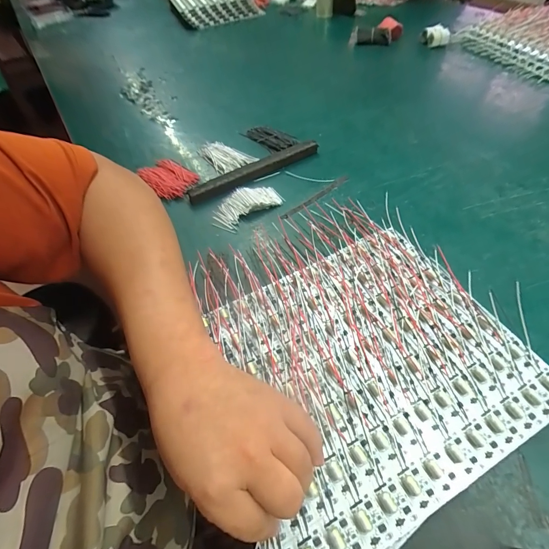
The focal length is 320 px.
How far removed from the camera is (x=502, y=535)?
9.38 inches

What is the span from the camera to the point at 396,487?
244 millimetres

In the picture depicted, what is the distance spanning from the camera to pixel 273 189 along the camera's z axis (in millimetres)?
502

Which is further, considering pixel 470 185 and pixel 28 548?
pixel 470 185

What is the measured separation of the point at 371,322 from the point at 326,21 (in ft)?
4.116

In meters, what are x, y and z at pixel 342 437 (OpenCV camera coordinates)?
(0.057, 0.136, 0.267)

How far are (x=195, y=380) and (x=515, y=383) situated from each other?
280 millimetres

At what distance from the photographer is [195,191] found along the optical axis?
0.499m

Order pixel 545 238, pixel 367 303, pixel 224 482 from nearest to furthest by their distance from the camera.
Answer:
1. pixel 224 482
2. pixel 367 303
3. pixel 545 238

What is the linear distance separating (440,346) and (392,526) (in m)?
0.157

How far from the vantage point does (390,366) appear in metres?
0.301

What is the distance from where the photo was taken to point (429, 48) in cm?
90.2

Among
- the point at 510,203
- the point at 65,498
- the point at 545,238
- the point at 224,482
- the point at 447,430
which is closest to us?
the point at 224,482

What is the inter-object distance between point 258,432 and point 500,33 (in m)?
1.179

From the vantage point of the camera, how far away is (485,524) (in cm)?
24.3

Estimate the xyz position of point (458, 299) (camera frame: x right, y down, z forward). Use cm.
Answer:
(19.5, 2.6, 33.8)

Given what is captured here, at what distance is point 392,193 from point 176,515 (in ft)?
1.583

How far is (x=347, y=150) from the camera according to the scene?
0.566 meters

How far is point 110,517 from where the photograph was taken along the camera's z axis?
0.249m

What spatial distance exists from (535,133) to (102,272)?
731mm

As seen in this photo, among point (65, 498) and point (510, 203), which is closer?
point (65, 498)

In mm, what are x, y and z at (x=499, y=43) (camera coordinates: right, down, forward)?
(589, -604, 837)

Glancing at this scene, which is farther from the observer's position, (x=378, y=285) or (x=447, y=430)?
(x=378, y=285)
